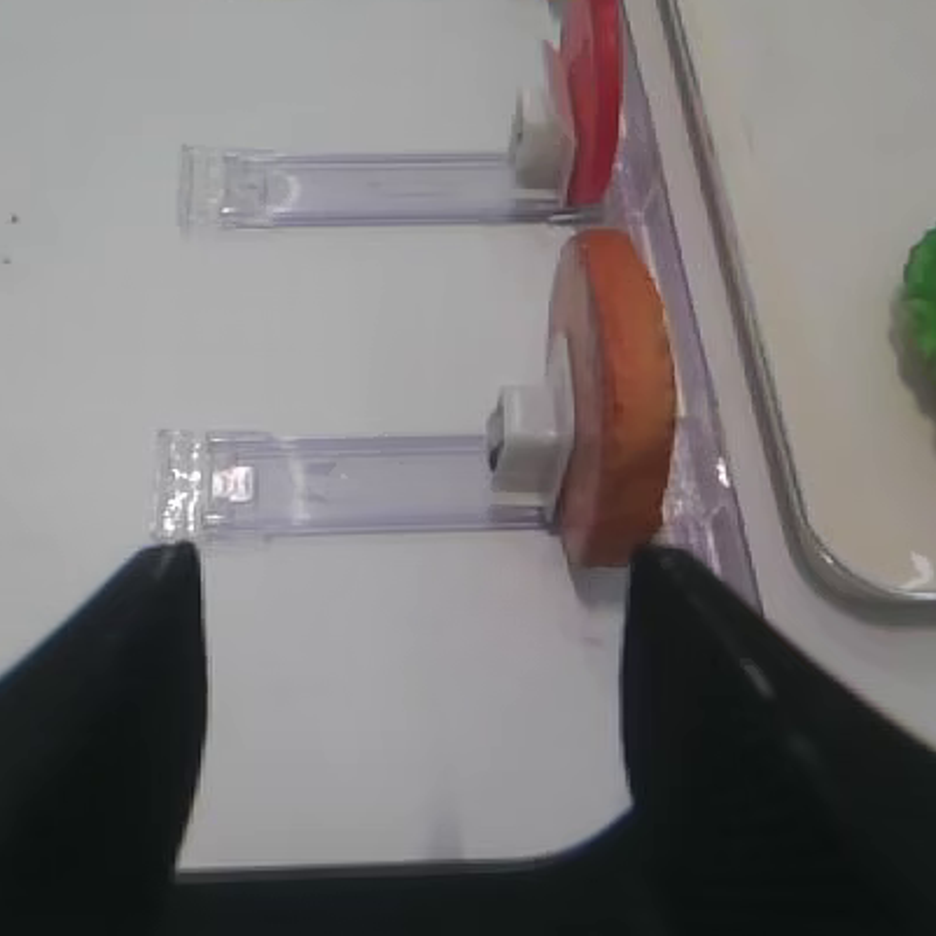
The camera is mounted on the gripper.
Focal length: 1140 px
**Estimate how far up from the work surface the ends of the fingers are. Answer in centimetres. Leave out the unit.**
22.0

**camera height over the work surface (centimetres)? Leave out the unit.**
33.6

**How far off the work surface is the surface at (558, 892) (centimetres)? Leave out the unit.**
0.0

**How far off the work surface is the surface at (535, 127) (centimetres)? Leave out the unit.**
3.9

